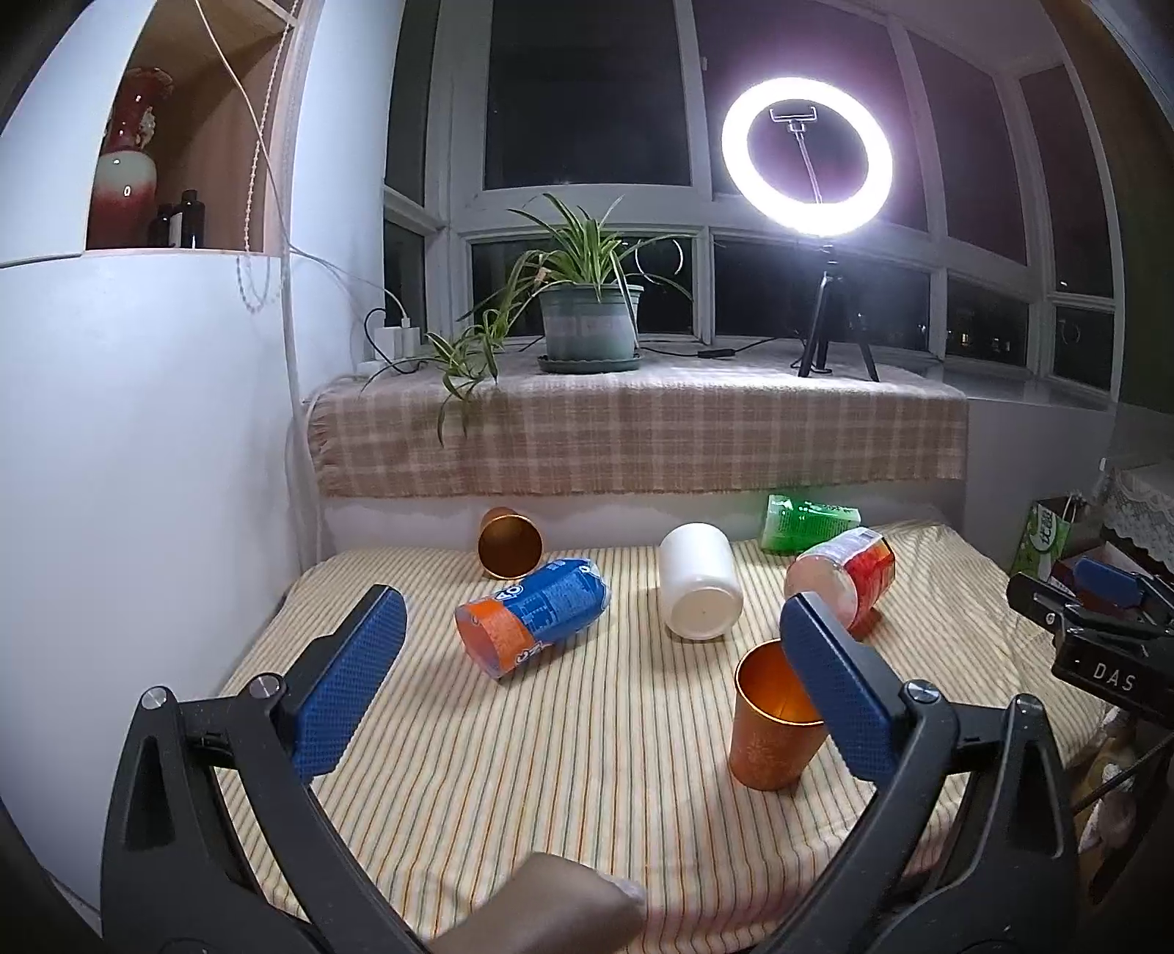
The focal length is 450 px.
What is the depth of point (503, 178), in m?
1.080
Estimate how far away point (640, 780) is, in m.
0.234
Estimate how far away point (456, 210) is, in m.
1.078
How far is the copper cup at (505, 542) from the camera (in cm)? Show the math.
Actual size ≈ 7.1 cm
Edge pixels: (477, 542), (542, 542)
Size in the image = 542 - 477 = 65 px
Distance from the camera = focal length * actual size / size in the image = 450 * 7.1 / 65 = 49.2 cm
